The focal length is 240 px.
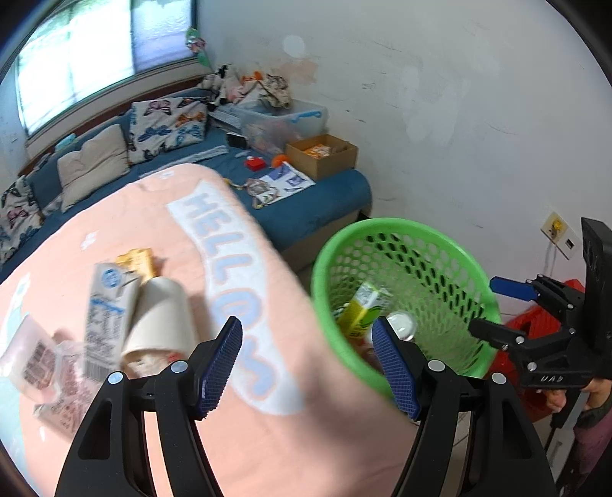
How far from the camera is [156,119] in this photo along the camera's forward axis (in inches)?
45.94

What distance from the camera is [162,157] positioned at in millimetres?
1209

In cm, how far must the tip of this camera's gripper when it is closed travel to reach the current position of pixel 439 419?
9.2

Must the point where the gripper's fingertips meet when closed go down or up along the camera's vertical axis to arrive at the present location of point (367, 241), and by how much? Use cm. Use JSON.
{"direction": "up", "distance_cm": 6.3}

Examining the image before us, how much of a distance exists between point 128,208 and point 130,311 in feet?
1.049

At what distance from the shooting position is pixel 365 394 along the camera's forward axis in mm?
184

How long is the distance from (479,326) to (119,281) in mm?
285

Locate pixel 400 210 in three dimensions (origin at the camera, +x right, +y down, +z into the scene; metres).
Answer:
(0.426, -0.223, 0.976)

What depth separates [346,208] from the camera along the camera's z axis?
0.947 metres

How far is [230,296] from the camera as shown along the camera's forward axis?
0.248 metres

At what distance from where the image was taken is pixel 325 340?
22.0 centimetres

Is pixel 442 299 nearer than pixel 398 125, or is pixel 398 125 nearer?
pixel 442 299

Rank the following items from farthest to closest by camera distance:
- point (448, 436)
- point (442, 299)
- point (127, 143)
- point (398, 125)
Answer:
point (127, 143) > point (398, 125) > point (442, 299) > point (448, 436)

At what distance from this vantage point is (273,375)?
0.196m

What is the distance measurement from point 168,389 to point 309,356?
16.7cm

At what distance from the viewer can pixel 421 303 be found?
0.401 m

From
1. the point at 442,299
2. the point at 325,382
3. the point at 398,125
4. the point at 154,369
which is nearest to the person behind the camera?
the point at 154,369

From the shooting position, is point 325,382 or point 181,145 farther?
point 181,145

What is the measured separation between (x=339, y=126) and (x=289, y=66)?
1.615ft

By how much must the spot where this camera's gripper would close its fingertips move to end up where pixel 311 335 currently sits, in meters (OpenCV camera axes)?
(0.007, 0.039, 0.093)

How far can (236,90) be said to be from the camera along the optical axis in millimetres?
1238

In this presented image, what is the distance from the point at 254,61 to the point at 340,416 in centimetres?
177.9

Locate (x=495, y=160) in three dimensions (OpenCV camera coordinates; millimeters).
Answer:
(626, -326, 528)

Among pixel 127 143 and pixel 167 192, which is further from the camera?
pixel 127 143

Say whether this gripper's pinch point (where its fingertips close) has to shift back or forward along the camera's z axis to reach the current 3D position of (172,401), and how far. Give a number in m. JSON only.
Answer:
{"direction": "back", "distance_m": 0.078}

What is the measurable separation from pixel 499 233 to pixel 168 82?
2.706m

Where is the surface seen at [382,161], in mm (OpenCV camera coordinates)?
(335, -425, 915)
